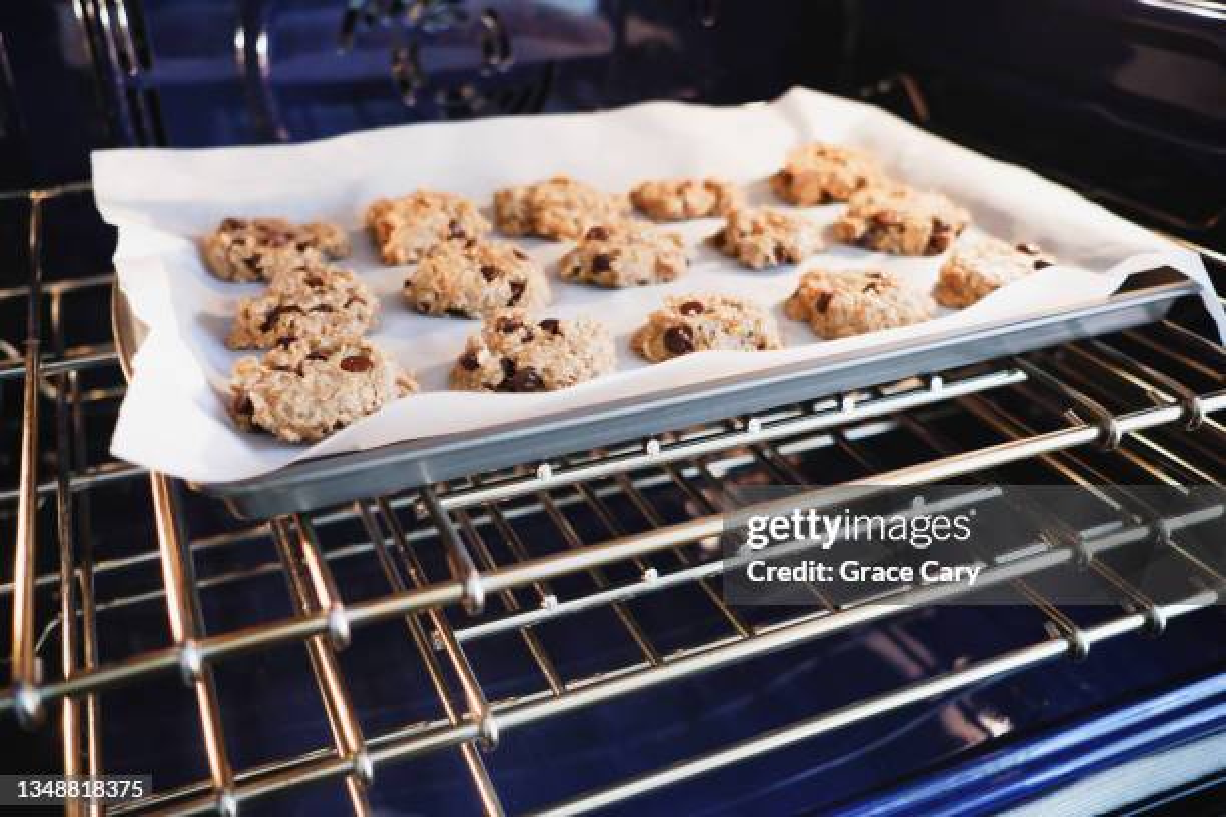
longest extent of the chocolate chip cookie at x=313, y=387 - 0.065 m
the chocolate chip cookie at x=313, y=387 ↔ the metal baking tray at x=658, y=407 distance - 0.127 m
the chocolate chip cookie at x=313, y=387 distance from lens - 0.584 m
